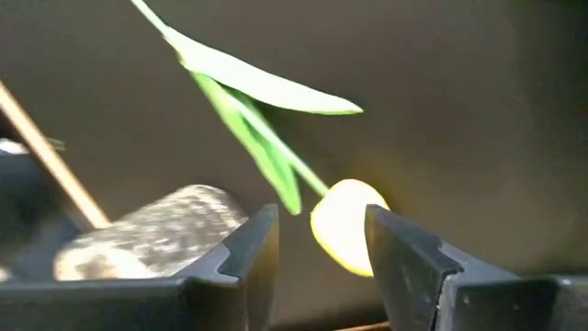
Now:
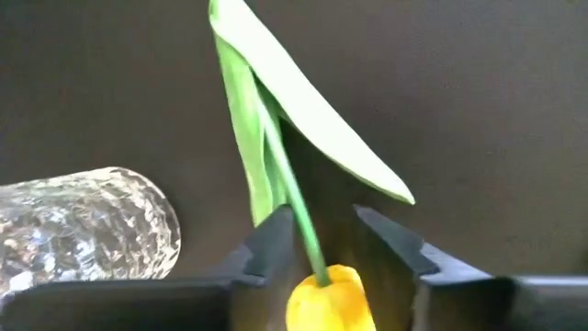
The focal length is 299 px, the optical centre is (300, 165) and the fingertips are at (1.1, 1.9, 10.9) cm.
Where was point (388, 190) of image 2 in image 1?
[336, 111]
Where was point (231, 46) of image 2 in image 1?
[198, 73]
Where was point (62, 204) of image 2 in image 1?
[169, 222]
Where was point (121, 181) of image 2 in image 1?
[201, 194]
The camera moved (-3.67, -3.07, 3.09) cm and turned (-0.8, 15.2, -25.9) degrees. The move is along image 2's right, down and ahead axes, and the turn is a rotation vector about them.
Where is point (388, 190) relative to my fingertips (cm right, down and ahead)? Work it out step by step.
Match in image 1: (336, 111)
Lens distortion: small
Corrected for the turn = (336, 111) rotated by (0.8, -15.2, 25.9) degrees = (280, 111)
Parallax in x = 280 - 388 = -108 px
Pixels from centre = 280 - 300 = -20 px
Depth = (focal length * move right - pixels from centre * move ahead) / parallax = (299 * (-3.67) - (-20) * 3.09) / (-108) = (-1097.33 - (-61.8)) / (-108) = -1035.53 / (-108) = 9.6 cm
Right of the camera = (x - centre x) * depth / focal length = (388 - 300) * 9.6 / 299 = 2.8 cm
Down from the camera = (y - centre y) * depth / focal length = (190 - 165) * 9.6 / 299 = 0.8 cm
Offset = (right, down, depth) - fingertips = (2.8, 0.8, 9.6) - (1.1, 1.9, 10.9) = (1.7, -1.1, -1.3) cm
Would closing now pinch that exact spot? maybe
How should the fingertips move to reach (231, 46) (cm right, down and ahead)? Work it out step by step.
Match in image 1: (198, 73)
Lens distortion: small
Corrected for the turn = (198, 73) rotated by (0.8, -15.2, 25.9) degrees = (162, -1)
Parallax in x = 162 - 231 = -69 px
Pixels from centre = 162 - 300 = -138 px
Depth = (focal length * move right - pixels from centre * move ahead) / parallax = (299 * (-3.67) - (-138) * 3.09) / (-69) = (-1097.33 - (-426.42)) / (-69) = -670.91 / (-69) = 9.7 cm
Right of the camera = (x - centre x) * depth / focal length = (231 - 300) * 9.7 / 299 = -2.2 cm
Down from the camera = (y - centre y) * depth / focal length = (46 - 165) * 9.7 / 299 = -3.9 cm
Offset = (right, down, depth) - fingertips = (-2.2, -3.9, 9.7) - (1.1, 1.9, 10.9) = (-3.3, -5.8, -1.2) cm
Would closing now pinch that exact spot? no
